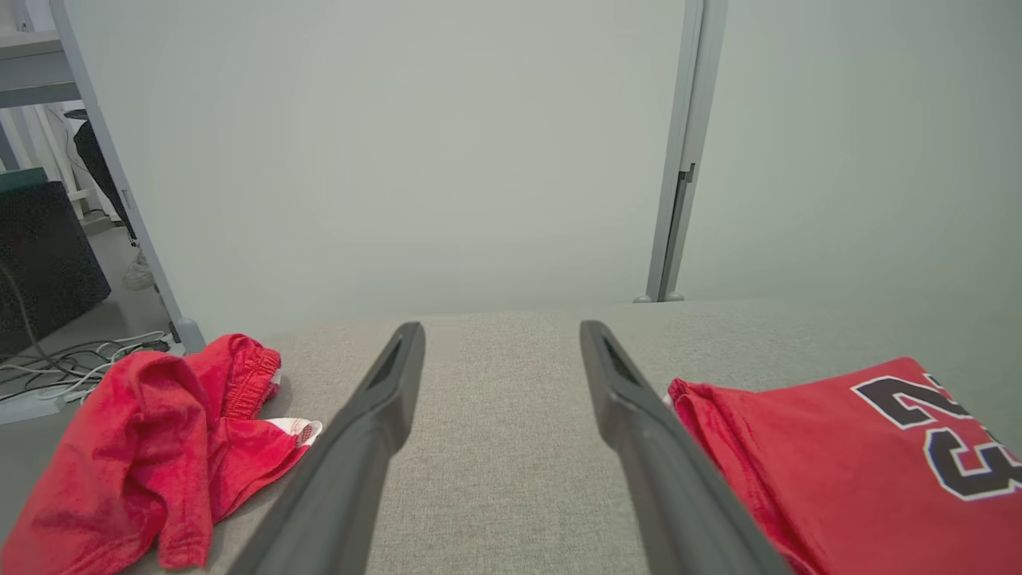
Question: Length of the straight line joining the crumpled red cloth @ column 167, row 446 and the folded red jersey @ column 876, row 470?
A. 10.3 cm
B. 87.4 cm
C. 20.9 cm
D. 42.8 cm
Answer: D

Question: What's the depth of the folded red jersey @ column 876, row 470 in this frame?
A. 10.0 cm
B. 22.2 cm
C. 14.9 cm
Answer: B

